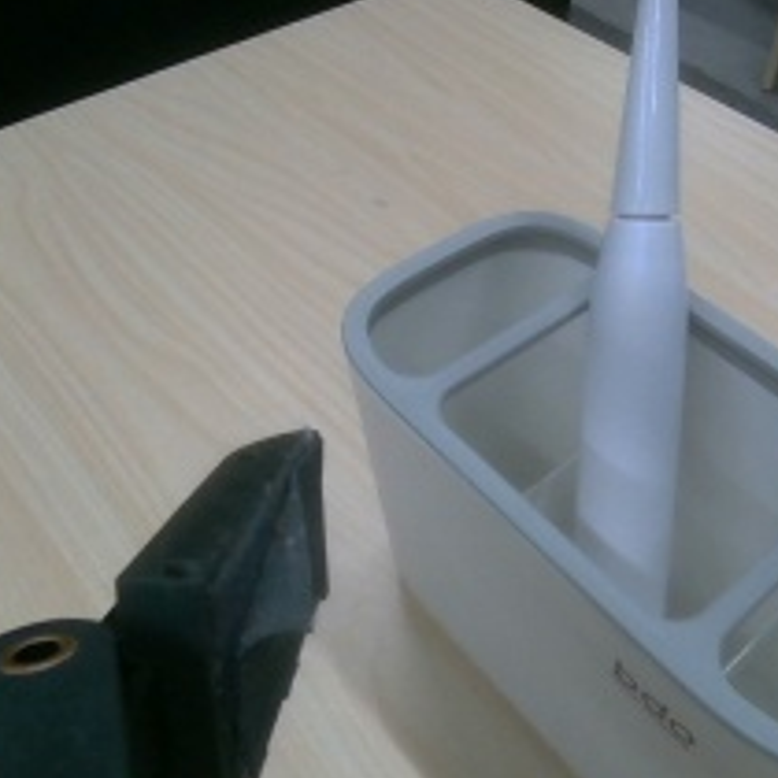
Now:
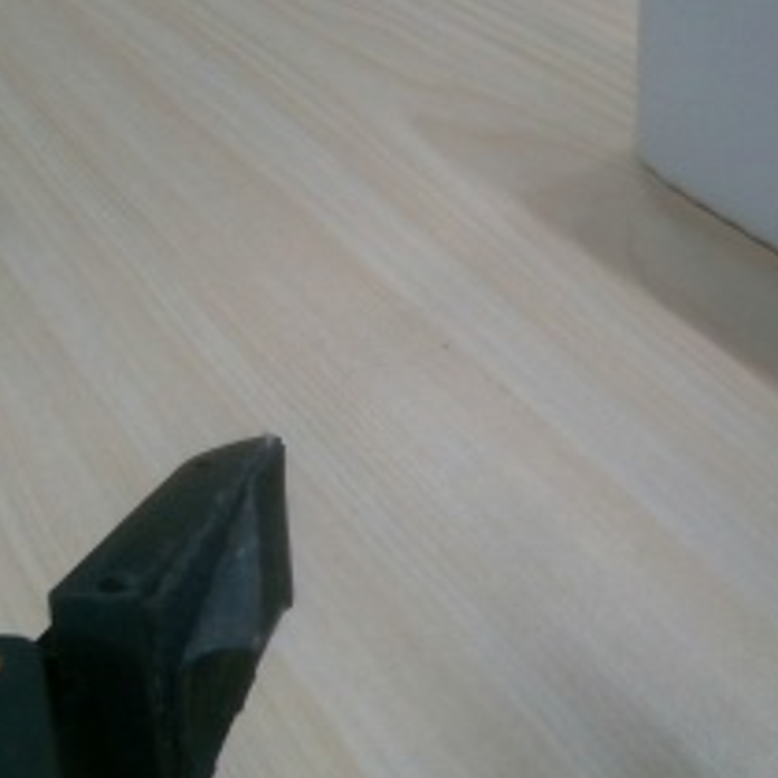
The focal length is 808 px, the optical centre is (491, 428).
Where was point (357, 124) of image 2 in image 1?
[149, 490]
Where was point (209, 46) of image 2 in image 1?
[24, 373]
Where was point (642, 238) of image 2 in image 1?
[385, 656]
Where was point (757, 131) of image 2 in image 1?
[463, 614]
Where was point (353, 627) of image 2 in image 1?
out of view
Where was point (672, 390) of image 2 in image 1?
out of view
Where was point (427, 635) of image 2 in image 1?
out of view
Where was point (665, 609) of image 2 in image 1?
out of view
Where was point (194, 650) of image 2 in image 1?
on the gripper
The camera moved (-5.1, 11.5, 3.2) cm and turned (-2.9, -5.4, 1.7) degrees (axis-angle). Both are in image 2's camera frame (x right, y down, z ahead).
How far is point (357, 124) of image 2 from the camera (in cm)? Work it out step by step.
Same point in image 1: (149, 490)
Lens distortion: small
Without the rotation = (149, 490) rotated by (2.9, 5.4, -1.7) degrees = (238, 456)
Parallax in y = 456 - 124 = 332 px
Pixels from centre = 456 - 428 = 28 px
Depth = (focal length * move down - pixels from centre * move ahead) / parallax = (808 * 11.5 - 28 * 3.2) / 332 = (9292 - 89.6) / 332 = 9202.4 / 332 = 27.7 cm
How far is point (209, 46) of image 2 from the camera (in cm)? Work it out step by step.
Same point in image 1: (24, 373)
Lens distortion: small
Without the rotation = (24, 373) rotated by (2.9, 5.4, -1.7) degrees = (117, 348)
Parallax in y = 348 - 46 = 302 px
Pixels from centre = 348 - 428 = -80 px
Depth = (focal length * move down - pixels from centre * move ahead) / parallax = (808 * 11.5 - (-80) * 3.2) / 302 = (9292 - (-256)) / 302 = 9548 / 302 = 31.6 cm
